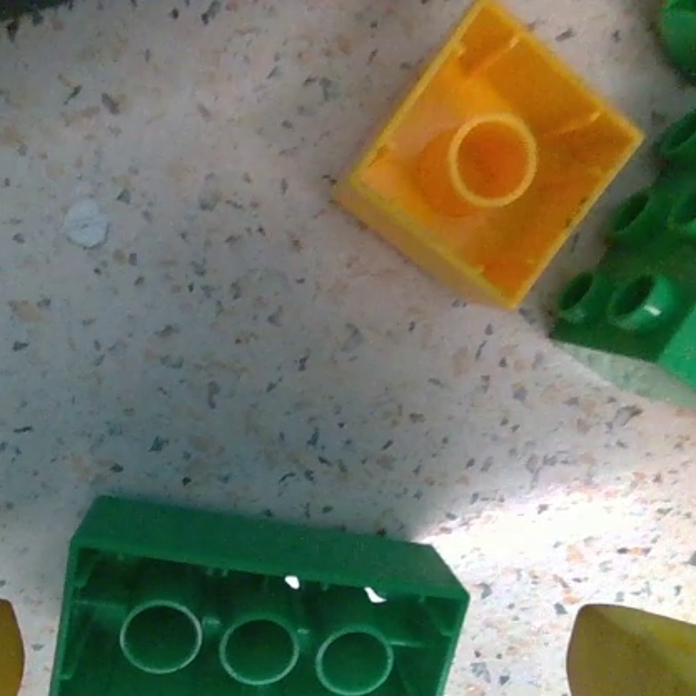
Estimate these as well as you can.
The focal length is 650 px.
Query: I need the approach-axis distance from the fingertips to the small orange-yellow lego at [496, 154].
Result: 37 millimeters
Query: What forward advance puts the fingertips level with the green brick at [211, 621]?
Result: 15 millimeters
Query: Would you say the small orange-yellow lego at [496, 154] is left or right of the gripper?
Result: right
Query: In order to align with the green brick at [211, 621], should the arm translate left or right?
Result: left
